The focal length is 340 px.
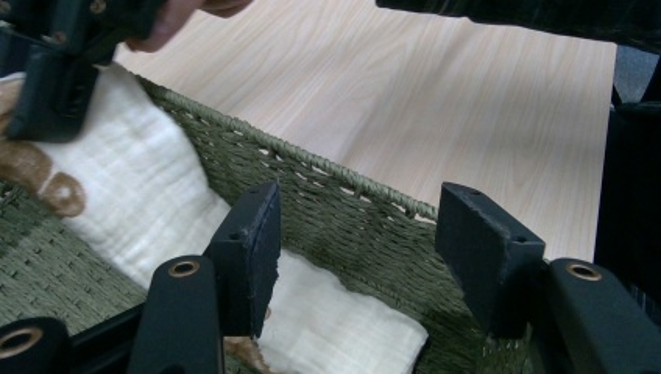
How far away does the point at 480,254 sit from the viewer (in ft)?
0.26

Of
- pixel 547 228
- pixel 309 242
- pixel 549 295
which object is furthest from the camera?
pixel 547 228

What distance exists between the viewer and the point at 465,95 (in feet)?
1.22

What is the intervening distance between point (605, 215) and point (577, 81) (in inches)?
6.15

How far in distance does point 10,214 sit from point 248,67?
0.849 feet

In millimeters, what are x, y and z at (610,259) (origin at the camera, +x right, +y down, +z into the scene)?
(283, 73, 340)

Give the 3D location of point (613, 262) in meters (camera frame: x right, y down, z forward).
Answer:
(0.284, 0.076, 0.338)

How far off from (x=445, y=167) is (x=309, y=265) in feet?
0.53

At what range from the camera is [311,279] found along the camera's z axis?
9.73 inches

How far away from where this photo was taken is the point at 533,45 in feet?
1.39

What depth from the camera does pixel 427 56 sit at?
40.6cm

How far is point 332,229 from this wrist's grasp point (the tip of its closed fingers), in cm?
10.1

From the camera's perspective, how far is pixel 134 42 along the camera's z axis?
14.8 cm

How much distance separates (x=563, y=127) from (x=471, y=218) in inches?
13.65

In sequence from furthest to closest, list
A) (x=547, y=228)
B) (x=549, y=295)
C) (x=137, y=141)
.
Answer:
(x=547, y=228) → (x=137, y=141) → (x=549, y=295)

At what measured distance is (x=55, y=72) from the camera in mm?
137

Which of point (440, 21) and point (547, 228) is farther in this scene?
point (440, 21)

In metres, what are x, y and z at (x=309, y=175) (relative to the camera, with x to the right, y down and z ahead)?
(-0.011, -0.006, 0.180)

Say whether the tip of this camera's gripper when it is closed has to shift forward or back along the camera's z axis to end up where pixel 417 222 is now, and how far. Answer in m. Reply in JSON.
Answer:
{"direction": "forward", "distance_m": 0.050}

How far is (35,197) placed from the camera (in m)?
0.15

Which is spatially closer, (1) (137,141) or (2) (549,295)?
(2) (549,295)

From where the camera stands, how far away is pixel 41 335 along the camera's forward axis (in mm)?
50

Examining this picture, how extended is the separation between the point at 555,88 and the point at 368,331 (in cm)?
34.9

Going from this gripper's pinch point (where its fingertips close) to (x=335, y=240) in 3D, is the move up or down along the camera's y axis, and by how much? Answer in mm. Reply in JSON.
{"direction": "down", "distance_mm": 27}

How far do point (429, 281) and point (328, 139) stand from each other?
0.18 metres

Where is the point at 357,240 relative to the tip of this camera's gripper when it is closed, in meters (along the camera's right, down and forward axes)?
(0.007, 0.025, 0.092)

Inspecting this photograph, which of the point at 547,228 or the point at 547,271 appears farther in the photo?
the point at 547,228
